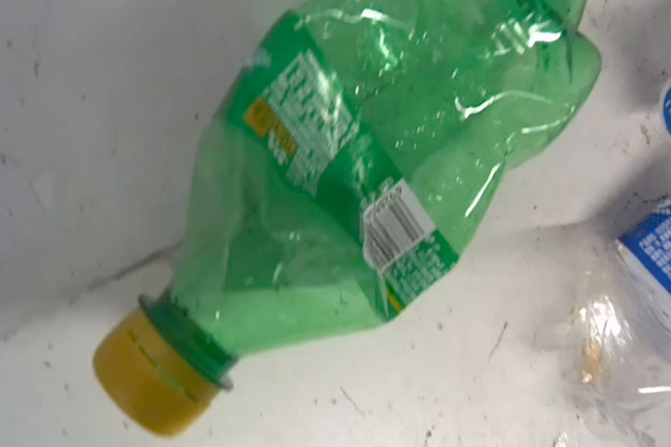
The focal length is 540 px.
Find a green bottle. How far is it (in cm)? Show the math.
Pixel: (402, 88)
Edges: (231, 88), (451, 265)
Size in the image = √((451 − 231)² + (265 − 88)²) = 282 px
True size ≈ 7.6 cm
Depth = focal length × true size ÷ size in the image = 540 × 7.6 ÷ 282 = 14.6 cm
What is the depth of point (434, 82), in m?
0.144
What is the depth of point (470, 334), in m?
0.189
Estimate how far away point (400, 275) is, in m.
0.156
